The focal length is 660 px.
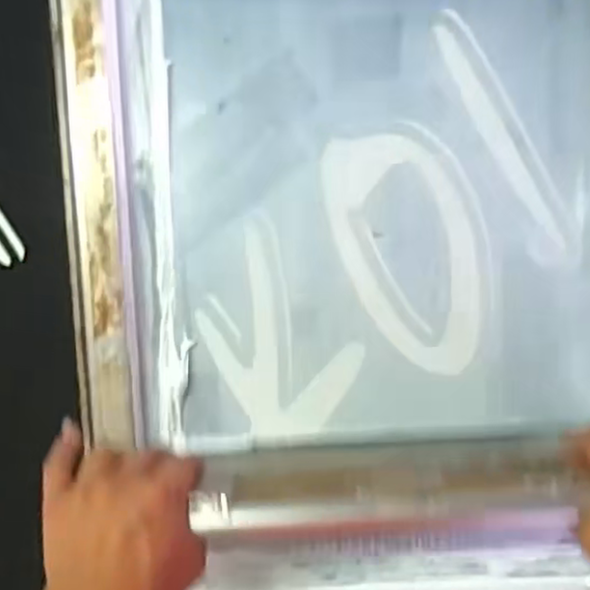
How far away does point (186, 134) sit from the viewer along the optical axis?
0.556 metres

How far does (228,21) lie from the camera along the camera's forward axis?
56.1 cm

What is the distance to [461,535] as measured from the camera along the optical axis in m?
0.531

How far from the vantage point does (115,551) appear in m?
0.396

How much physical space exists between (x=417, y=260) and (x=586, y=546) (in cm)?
25.5

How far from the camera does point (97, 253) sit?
53.4 centimetres

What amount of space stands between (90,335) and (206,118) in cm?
19.3

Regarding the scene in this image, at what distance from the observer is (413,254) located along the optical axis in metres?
0.547

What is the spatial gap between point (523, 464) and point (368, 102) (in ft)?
1.001

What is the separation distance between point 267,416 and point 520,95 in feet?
1.075

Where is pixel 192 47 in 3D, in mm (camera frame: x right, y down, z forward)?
(-76, -183, 560)

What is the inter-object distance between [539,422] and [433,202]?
20.1cm

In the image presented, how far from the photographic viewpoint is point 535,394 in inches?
21.00

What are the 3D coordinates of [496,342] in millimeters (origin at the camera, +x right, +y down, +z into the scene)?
(168, 42, 540)

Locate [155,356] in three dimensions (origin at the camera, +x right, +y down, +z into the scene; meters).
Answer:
(-0.113, 0.055, 0.554)

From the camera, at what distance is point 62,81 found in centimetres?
54.6

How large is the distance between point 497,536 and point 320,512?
0.638 ft

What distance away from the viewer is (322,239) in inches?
21.68
